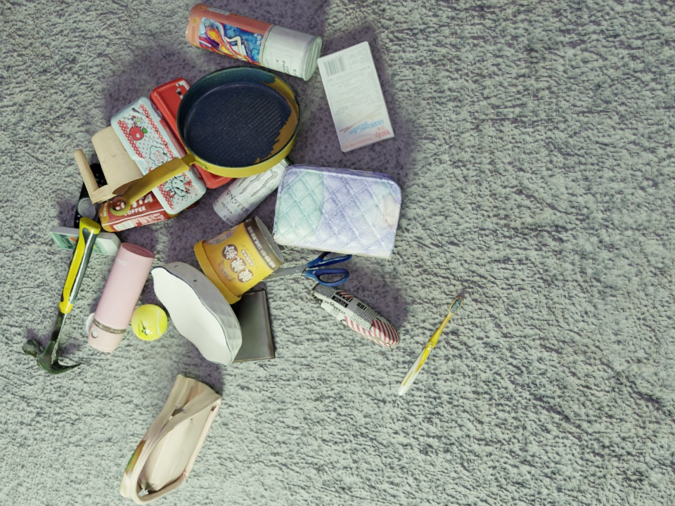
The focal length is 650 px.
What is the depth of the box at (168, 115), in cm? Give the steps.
Edge pixels: (165, 83), (213, 188)
Physical size: about 19.5 cm
Size in pixels = sqrt((213 - 165)^2 + (188 - 83)^2) = 115 px
Distance = focal length * physical size / size in pixels = 650 * 19.5 / 115 = 110.2 cm
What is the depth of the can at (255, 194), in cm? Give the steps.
Edge pixels: (221, 220), (287, 158)
Physical size: about 15.0 cm
Size in pixels = sqrt((287 - 221)^2 + (220 - 158)^2) = 91 px
Distance = focal length * physical size / size in pixels = 650 * 15.0 / 91 = 107.1 cm
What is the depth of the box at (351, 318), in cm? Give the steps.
Edge pixels: (314, 286), (398, 342)
Physical size: about 16.4 cm
Size in pixels = sqrt((398 - 314)^2 + (342 - 286)^2) = 101 px
Distance = focal length * physical size / size in pixels = 650 * 16.4 / 101 = 105.5 cm
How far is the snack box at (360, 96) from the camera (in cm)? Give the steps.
Edge pixels: (342, 49), (368, 144)
Physical size: about 15.7 cm
Size in pixels = sqrt((368 - 342)^2 + (144 - 49)^2) = 98 px
Distance = focal length * physical size / size in pixels = 650 * 15.7 / 98 = 104.1 cm
